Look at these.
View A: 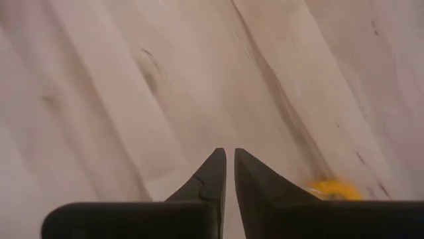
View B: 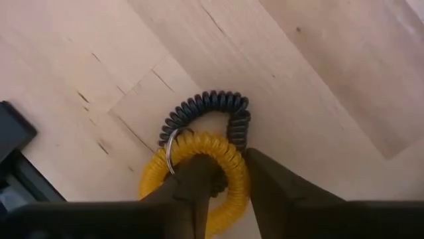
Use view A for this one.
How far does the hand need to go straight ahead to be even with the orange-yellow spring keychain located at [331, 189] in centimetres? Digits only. 4.2
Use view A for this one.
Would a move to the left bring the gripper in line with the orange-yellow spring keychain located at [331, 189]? no
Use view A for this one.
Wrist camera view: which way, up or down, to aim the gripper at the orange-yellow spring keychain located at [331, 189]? down
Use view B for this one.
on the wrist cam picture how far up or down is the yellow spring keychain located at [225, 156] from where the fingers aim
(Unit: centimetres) up by 0.7
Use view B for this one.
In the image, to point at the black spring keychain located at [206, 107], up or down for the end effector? up
